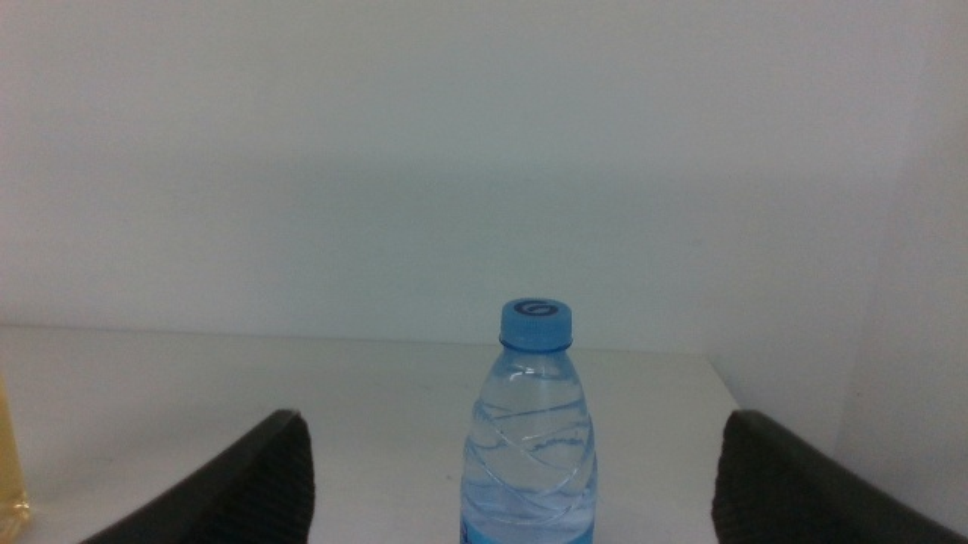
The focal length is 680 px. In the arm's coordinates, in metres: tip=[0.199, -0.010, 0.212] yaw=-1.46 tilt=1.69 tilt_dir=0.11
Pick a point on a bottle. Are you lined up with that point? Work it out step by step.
Bottle: at (530, 482)
Going straight down, the gripper lands: below the image
Error right in the image ≈ 0.012 m
Error up in the image ≈ 0.161 m
Image right, in the arm's axes = (cos(yaw), sin(yaw)) = (cos(-1.46), sin(-1.46)) = (0.111, -0.994)
Image up, in the arm's axes = (-sin(yaw), cos(yaw)) = (0.994, 0.111)
Move = error right × image right + error up × image up = 0.012 × (0.111, -0.994) + 0.161 × (0.994, 0.111) = (0.161, 0.006) m
Goal = tip + move = (0.199, -0.010) + (0.161, 0.006) = (0.360, -0.004) m
Distance to move = √(0.161² + 0.006²) = 0.161 m
Lined up (within 0.02 m)? 0.161 ≥ 0.02, so no
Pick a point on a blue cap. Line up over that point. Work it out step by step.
Blue cap: at (536, 318)
Going straight down, the gripper lands: below the image
Error right in the image ≈ 0.016 m
Error up in the image ≈ 0.177 m
Image right, in the arm's axes = (cos(yaw), sin(yaw)) = (cos(-1.46), sin(-1.46)) = (0.111, -0.994)
Image up, in the arm's axes = (-sin(yaw), cos(yaw)) = (0.994, 0.111)
Move = error right × image right + error up × image up = 0.016 × (0.111, -0.994) + 0.177 × (0.994, 0.111) = (0.178, 0.004) m
Goal = tip + move = (0.199, -0.010) + (0.178, 0.004) = (0.377, -0.006) m
Distance to move = √(0.178² + 0.004²) = 0.178 m
Lined up before moving (within 0.02 m)? 0.178 ≥ 0.02, so no
